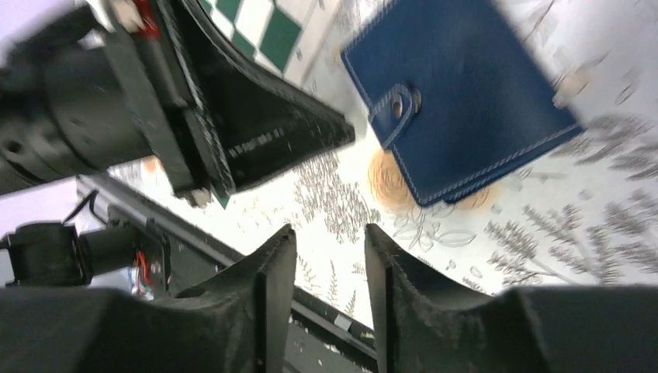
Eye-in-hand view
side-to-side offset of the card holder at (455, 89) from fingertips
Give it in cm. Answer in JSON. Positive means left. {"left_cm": -6.0}
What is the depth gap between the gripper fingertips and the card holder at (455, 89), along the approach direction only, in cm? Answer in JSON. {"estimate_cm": 5.8}
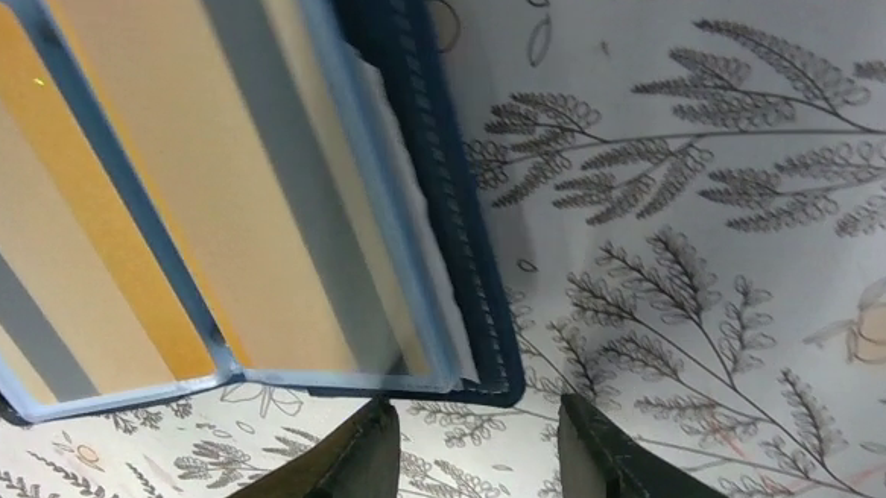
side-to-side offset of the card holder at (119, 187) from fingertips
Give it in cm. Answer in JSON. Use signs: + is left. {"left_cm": 7.2}
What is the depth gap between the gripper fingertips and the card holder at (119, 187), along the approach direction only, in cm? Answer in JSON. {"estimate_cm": 2.4}
